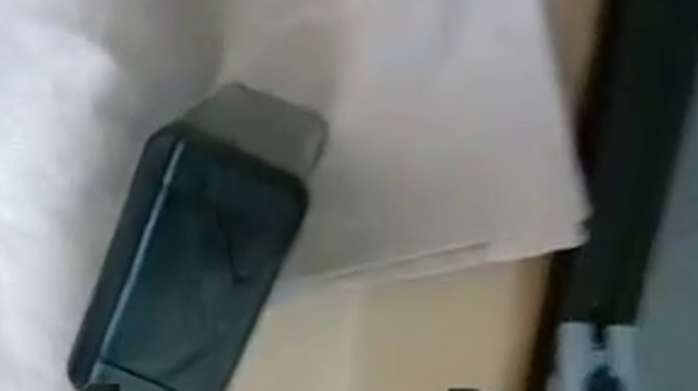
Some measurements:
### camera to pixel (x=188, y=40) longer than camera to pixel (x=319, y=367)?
nope

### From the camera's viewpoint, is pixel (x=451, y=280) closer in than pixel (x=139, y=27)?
nope

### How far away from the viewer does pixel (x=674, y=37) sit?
222 millimetres

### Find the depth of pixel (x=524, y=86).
207 millimetres

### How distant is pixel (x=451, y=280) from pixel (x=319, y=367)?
49 millimetres

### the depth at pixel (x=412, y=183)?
215 millimetres

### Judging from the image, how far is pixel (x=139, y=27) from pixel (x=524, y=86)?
94 millimetres

